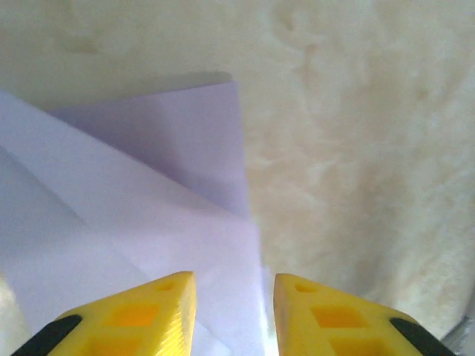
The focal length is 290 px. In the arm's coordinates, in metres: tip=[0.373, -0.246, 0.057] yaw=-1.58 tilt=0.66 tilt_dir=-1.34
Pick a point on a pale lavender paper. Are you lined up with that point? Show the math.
Pale lavender paper: pixel (183, 133)
Going straight down, the gripper lands at: (175, 234)
Gap right in the picture ≈ 0.006 m
Gap up in the picture ≈ 0.044 m
Picture right, in the arm's axes = (cos(yaw), sin(yaw)) = (cos(-1.58), sin(-1.58)) = (-0.009, -1.000)
Picture up, in the arm's axes = (-sin(yaw), cos(yaw)) = (1.000, -0.009)
Move = gap right · picture right + gap up · picture up = 0.006 · (-0.009, -1.000) + 0.044 · (1.000, -0.009) = (0.044, -0.006) m
New position = tip + move = (0.373, -0.246) + (0.044, -0.006) = (0.417, -0.252) m
Length of the move = √(0.044² + (-0.006)²) = 0.044 m
Lined up (within 0.02 m)? 0.044 ≥ 0.02, so no
